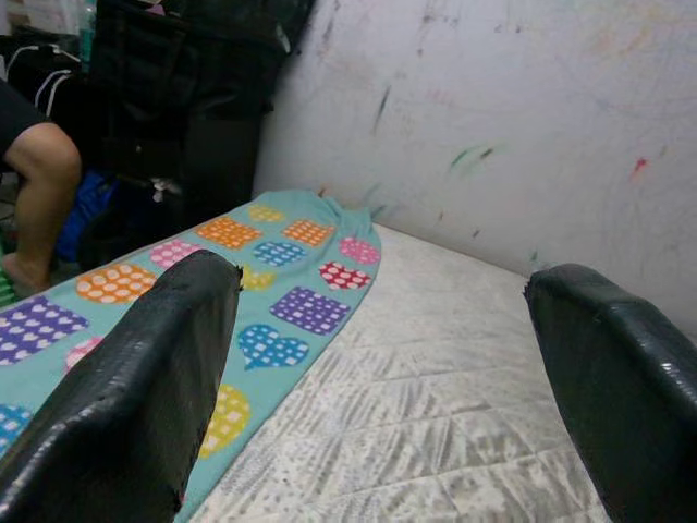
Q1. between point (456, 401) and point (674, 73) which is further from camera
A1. Point (674, 73).

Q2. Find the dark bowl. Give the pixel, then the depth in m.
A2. I don't see the dark bowl anywhere in the frame.

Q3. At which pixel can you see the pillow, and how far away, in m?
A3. I don't see any pillow in this image.

